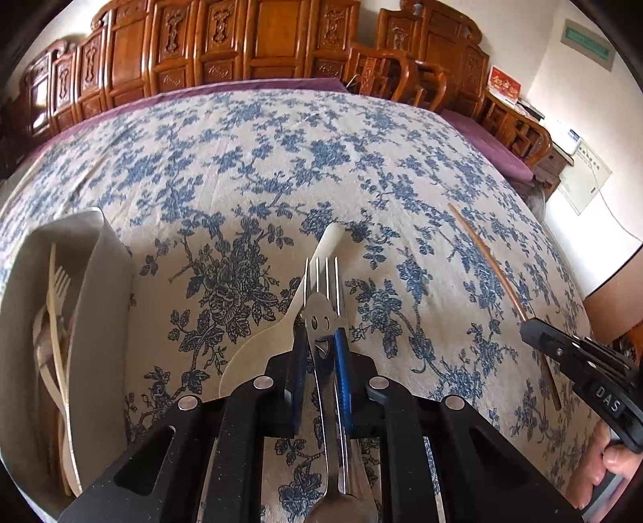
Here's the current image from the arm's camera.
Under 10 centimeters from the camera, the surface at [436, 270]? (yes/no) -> No.
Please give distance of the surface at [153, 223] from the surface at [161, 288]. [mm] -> 70 millimeters.
